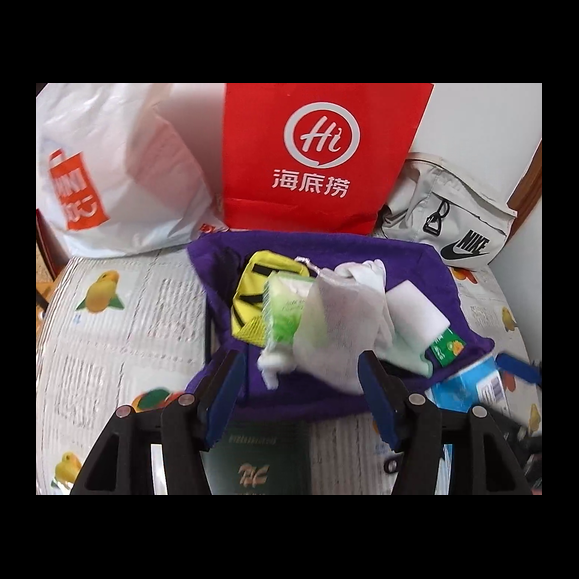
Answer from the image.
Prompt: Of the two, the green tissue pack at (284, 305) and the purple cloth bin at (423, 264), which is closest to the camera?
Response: green tissue pack

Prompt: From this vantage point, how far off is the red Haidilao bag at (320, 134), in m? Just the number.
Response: 0.212

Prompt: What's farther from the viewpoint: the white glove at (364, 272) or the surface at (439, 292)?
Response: surface at (439, 292)

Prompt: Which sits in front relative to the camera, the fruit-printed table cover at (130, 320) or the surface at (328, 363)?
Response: surface at (328, 363)

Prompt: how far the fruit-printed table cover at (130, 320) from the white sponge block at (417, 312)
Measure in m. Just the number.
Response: 0.328

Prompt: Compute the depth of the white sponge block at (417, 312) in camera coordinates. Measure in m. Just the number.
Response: 0.230

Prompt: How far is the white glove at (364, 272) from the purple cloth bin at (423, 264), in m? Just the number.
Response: 0.146

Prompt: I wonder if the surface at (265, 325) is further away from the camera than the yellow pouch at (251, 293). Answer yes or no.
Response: No.

